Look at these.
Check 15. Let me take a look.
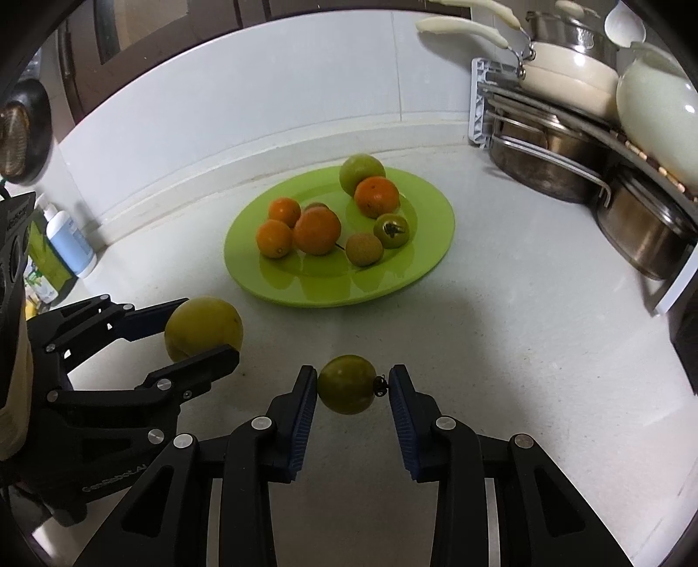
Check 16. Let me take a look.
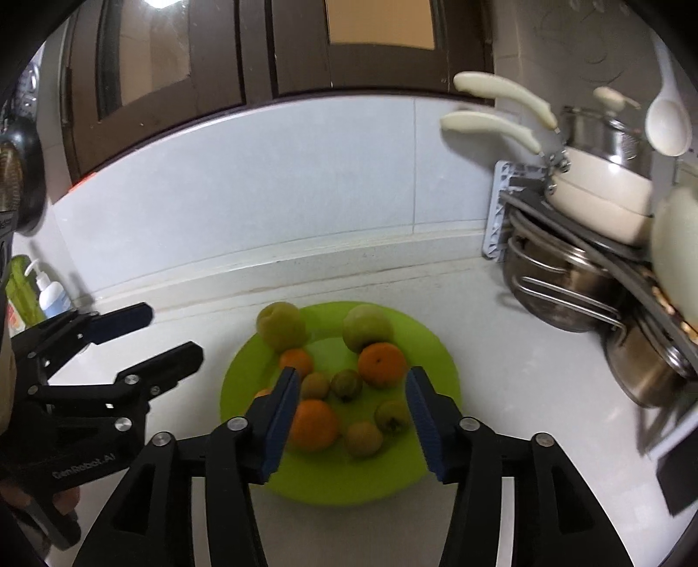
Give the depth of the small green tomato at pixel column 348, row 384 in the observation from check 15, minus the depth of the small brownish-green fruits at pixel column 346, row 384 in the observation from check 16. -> -0.109 metres
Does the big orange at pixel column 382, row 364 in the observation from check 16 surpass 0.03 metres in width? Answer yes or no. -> yes
